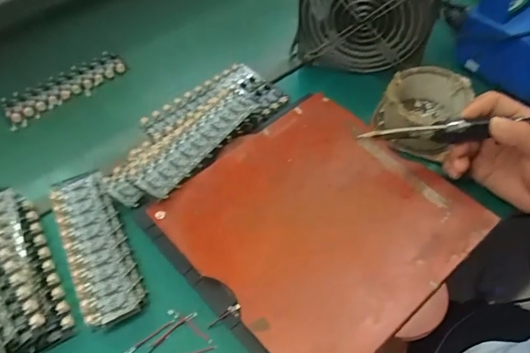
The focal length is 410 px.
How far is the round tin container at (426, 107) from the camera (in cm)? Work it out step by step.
Opposite edges: (443, 68), (399, 151)
Real span ~ 10.6 cm
Apparent span = sqrt((443 - 399)**2 + (151 - 68)**2) = 94 px
Depth = focal length * real span / apparent span = 410 * 10.6 / 94 = 46.2 cm
